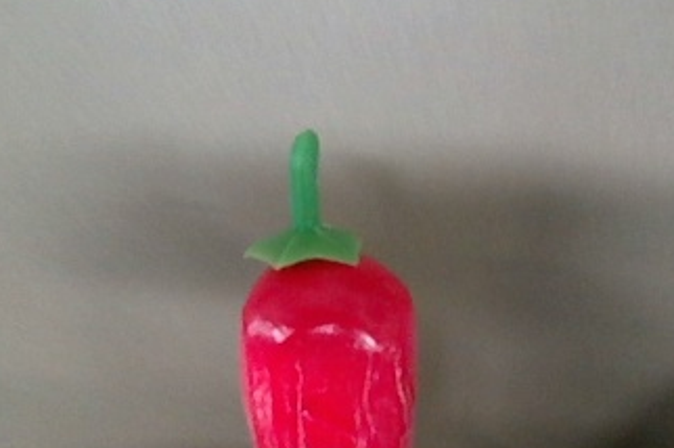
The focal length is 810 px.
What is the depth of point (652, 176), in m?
0.18
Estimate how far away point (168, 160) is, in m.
0.18
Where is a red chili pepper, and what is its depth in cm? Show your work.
Pixel: (329, 319)
Endpoints: (250, 418), (413, 418)
Span in pixels = 413 - 250 = 163 px
Real span ≈ 2.8 cm
Distance = focal length · real span / span in pixels = 810 · 2.8 / 163 = 13.9 cm
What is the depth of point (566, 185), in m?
0.18
